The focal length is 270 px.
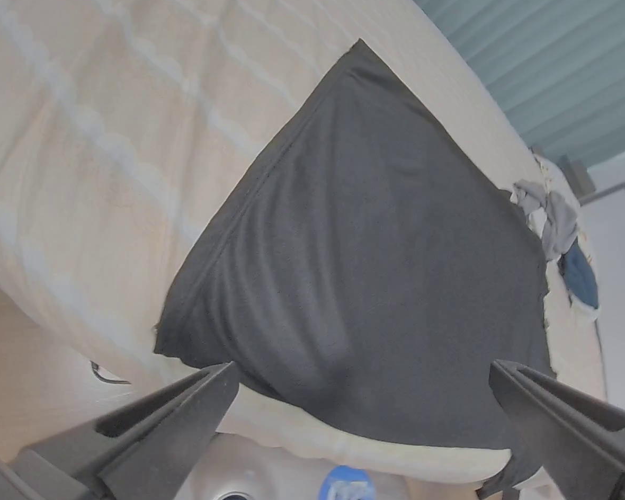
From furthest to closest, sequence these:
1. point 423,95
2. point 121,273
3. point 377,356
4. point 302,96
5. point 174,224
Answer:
1. point 423,95
2. point 302,96
3. point 377,356
4. point 174,224
5. point 121,273

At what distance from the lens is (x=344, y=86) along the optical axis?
0.914 feet

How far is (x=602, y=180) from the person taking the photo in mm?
1133

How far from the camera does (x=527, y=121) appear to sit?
1260mm

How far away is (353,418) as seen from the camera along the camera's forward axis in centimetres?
16.9

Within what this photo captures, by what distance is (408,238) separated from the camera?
25.5 centimetres

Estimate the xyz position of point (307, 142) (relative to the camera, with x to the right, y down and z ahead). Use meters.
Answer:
(-0.005, -0.089, 0.221)

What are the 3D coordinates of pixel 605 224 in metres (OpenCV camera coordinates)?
(1.600, -0.121, 0.997)

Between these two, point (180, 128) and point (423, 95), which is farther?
point (423, 95)

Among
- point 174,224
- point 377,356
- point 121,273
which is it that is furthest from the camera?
point 377,356

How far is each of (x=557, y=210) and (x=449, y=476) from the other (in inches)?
26.57

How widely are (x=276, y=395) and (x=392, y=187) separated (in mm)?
212

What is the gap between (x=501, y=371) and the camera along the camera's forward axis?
7.5 cm

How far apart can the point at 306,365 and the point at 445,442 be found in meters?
0.165

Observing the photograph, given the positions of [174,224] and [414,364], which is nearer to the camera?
[174,224]

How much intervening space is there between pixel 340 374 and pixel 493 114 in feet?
3.647

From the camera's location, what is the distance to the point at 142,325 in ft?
0.429

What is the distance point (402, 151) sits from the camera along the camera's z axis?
0.300 metres

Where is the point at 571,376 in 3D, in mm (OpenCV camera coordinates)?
(626, 335, 468)

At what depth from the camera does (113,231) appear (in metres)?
0.132

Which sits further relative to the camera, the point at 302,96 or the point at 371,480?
the point at 371,480

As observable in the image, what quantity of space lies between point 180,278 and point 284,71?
0.214 m
